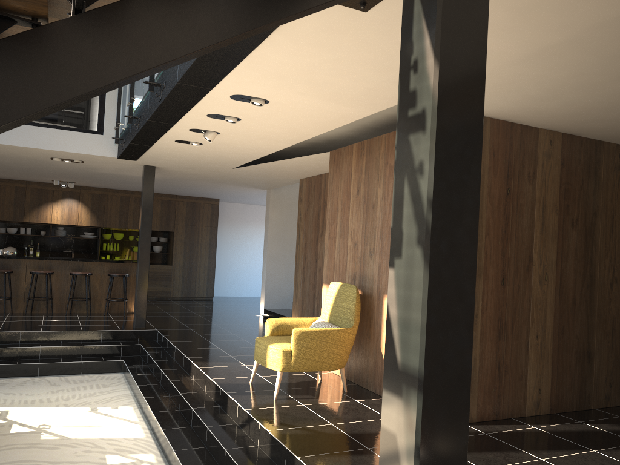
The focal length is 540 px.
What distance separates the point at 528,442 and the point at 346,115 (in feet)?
10.4

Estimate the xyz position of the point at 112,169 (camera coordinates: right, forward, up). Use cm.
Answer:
(-356, 968, 126)

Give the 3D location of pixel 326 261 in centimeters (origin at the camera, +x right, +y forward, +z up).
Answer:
(21, 667, -27)

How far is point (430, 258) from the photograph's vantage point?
4.59 feet

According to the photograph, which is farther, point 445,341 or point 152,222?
point 152,222

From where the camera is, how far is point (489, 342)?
15.7 ft

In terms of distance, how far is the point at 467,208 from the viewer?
1.45 meters

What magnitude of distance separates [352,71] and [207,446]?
11.0 feet

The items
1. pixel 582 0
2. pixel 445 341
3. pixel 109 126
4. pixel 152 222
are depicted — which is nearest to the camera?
pixel 445 341

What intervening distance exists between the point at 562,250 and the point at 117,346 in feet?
21.0

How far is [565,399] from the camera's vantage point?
519cm

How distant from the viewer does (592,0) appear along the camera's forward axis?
2.57 metres

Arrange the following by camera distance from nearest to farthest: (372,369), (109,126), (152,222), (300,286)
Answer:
(372,369), (109,126), (300,286), (152,222)

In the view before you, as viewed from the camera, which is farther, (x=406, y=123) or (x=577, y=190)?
(x=577, y=190)

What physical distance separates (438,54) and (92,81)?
1.24m

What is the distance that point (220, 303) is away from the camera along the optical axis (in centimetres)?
1338

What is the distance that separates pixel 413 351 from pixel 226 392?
4.14m

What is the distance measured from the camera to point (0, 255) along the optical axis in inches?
381

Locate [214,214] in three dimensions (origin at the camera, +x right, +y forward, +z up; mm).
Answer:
(-2545, 14330, 673)

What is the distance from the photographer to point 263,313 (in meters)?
11.4

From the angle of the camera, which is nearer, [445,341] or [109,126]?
[445,341]

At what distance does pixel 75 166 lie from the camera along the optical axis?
954 centimetres

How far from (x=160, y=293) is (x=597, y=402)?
35.1ft
